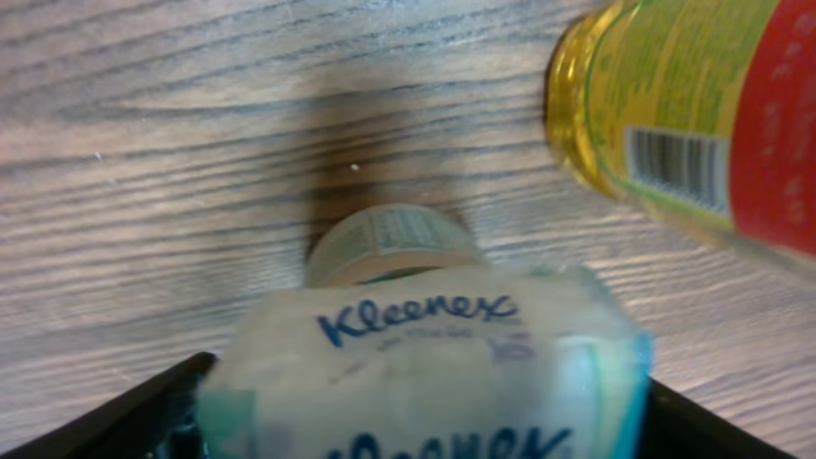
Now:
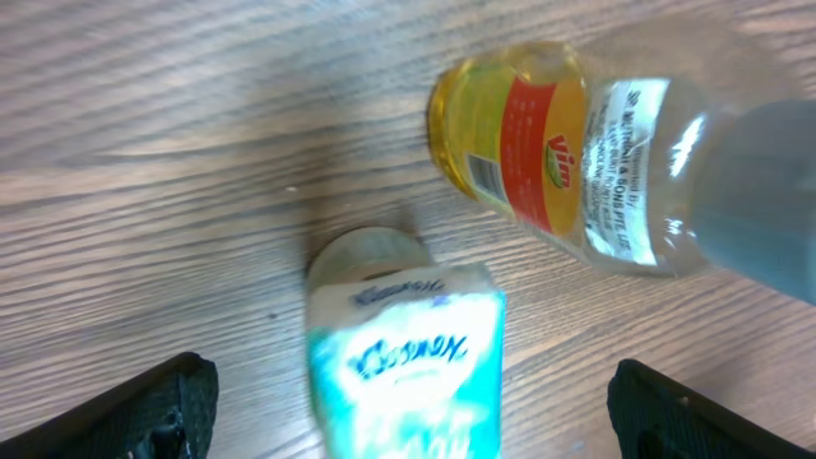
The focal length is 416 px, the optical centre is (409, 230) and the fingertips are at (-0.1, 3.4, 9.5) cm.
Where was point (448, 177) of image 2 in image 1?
[571, 165]
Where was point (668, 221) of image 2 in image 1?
out of view
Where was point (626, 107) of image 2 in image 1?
out of view
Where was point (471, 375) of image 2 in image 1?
out of view
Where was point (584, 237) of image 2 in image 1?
out of view
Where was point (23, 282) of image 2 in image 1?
[11, 265]
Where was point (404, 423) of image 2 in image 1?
out of view
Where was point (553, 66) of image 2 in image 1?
out of view
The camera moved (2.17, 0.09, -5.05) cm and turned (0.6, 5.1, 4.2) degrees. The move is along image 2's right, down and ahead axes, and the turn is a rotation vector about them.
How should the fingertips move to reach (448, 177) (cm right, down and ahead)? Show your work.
In image 1: (571, 165)
Lens distortion: small
Without the rotation = (571, 165) rotated by (-0.6, -5.1, -4.2) degrees = (525, 161)
Disparity in x = 525 − 448 = 77 px
Pixels from centre = 525 − 409 = 116 px
Depth = (focal length × move right − pixels from centre × move ahead) / disparity = (416 × 2.17 − 116 × (-5.05)) / 77 = (902.72 − (-585.8)) / 77 = 1488.52 / 77 = 19.3 cm
Right of the camera = (x − centre x) × depth / focal length = (448 − 409) × 19.3 / 416 = 1.8 cm
Down from the camera = (y − centre y) × depth / focal length = (177 − 230) × 19.3 / 416 = -2.5 cm
Offset = (right, down, depth) − fingertips = (1.8, -2.5, 19.3) − (-0.1, 3.4, 9.5) = (1.9, -5.9, 9.8) cm
Is that point where the fingertips would close? no
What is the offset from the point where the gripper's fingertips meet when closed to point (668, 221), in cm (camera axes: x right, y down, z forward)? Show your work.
In image 1: out of view, so can't triangulate
Depth by eye ≈ 7.6 cm
Right of the camera = (x − centre x) × depth / focal length = (668 − 409) × 7.6 / 416 = 4.7 cm
Down from the camera = (y − centre y) × depth / focal length = (221 − 230) × 7.6 / 416 = -0.2 cm
Offset = (right, down, depth) − fingertips = (4.7, -0.2, 7.6) − (-0.1, 3.4, 9.5) = (4.8, -3.6, -1.9) cm
Is that point where the fingertips would close? no
